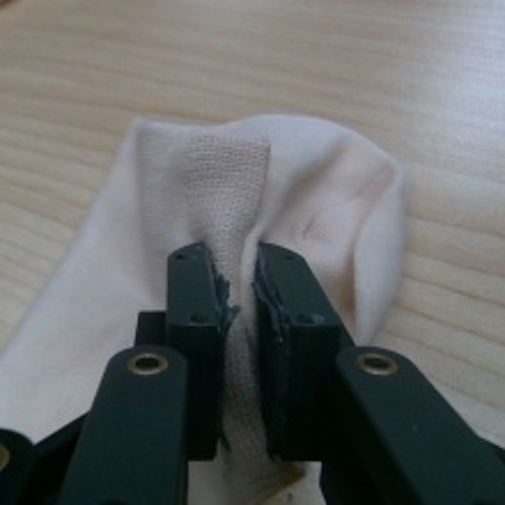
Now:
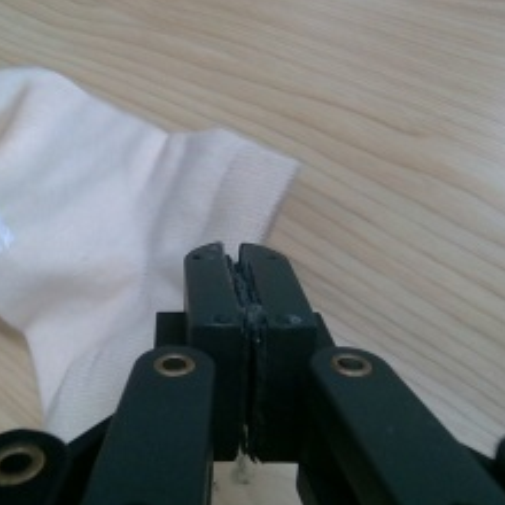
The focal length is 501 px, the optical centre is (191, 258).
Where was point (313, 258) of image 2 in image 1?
hidden
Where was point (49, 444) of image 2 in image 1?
on the gripper
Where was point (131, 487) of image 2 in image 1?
on the gripper
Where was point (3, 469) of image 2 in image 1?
on the gripper
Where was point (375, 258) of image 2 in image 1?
hidden
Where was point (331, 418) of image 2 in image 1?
on the gripper
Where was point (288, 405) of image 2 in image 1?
on the gripper
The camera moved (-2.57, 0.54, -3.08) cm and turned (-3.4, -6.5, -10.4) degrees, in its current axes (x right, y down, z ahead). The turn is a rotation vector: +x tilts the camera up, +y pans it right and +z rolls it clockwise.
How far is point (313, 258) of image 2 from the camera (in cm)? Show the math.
Same point in image 1: hidden, so can't triangulate
Depth ≈ 15.5 cm
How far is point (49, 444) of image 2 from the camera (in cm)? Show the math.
Same point in image 1: it moves with the camera, so can't triangulate
Depth ≈ 5.8 cm
